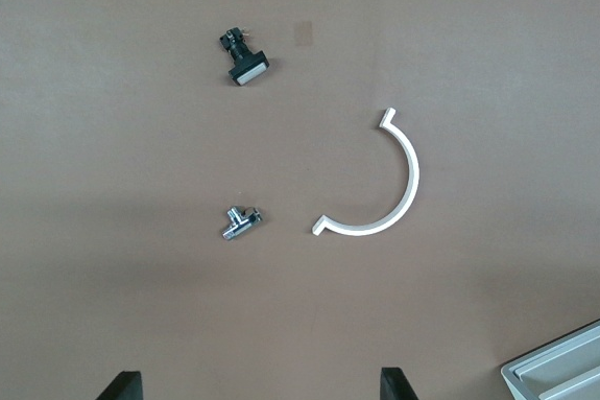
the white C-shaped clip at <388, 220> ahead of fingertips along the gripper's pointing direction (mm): 396
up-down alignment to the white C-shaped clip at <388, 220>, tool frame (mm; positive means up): 35
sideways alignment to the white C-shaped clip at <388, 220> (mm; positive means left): -146
